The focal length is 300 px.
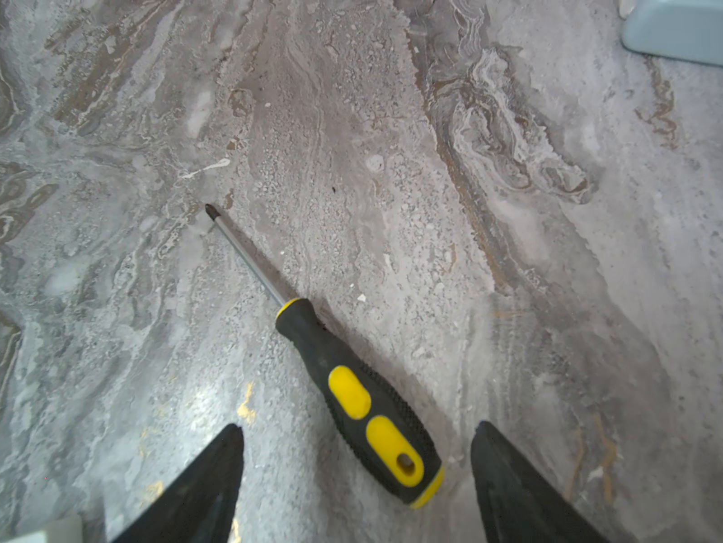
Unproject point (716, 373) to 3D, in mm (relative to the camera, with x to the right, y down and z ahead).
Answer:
(145, 39, 122)

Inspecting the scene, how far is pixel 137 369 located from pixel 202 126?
130 millimetres

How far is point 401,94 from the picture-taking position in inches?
6.98

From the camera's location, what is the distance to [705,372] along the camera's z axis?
123 mm

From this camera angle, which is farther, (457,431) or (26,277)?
(26,277)

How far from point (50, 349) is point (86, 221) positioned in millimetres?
64

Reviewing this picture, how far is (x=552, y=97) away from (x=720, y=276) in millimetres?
112

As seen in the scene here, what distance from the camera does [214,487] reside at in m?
0.073

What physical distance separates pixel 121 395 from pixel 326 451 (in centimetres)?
9.5

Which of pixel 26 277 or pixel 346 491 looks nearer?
pixel 346 491

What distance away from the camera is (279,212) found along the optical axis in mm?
160

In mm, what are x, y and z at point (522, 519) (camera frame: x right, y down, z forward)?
(41, 59, 77)

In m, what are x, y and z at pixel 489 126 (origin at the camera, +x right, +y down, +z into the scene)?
(0.071, -0.075, 0.166)

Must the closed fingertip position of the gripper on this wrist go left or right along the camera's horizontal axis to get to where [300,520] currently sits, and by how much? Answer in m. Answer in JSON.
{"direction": "left", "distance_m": 0.025}

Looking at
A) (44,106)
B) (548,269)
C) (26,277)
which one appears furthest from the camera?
(44,106)

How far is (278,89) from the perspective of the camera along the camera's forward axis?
0.612 feet

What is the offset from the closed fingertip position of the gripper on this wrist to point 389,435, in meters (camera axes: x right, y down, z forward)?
(0.008, 0.001, 0.006)

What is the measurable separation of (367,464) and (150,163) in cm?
18.7

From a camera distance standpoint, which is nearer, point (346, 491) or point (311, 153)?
point (346, 491)

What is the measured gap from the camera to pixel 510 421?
4.82 inches

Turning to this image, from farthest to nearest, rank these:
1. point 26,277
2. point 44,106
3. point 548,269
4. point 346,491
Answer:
point 44,106, point 26,277, point 548,269, point 346,491

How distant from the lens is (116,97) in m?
0.195

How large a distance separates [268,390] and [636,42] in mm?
263

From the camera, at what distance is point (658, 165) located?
15.1cm

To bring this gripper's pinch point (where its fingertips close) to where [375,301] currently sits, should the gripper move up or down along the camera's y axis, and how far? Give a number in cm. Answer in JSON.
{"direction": "up", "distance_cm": 3.7}

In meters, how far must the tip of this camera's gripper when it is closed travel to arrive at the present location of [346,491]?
0.039

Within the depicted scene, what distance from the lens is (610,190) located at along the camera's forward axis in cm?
14.9
